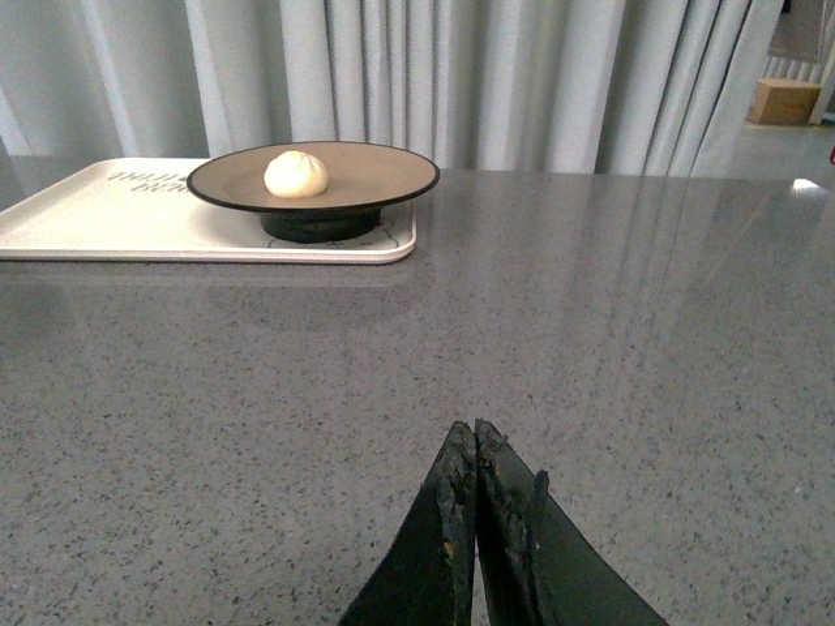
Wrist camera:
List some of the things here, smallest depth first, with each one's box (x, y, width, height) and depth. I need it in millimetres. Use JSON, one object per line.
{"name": "black bowl", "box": [260, 207, 121, 37], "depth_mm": 443}
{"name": "cream-colored bun", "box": [264, 150, 65, 48], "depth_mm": 470}
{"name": "white tray", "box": [0, 158, 416, 107], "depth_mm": 522}
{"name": "brown plate", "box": [187, 142, 253, 73], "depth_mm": 540}
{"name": "white curtain", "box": [0, 0, 782, 176], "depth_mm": 644}

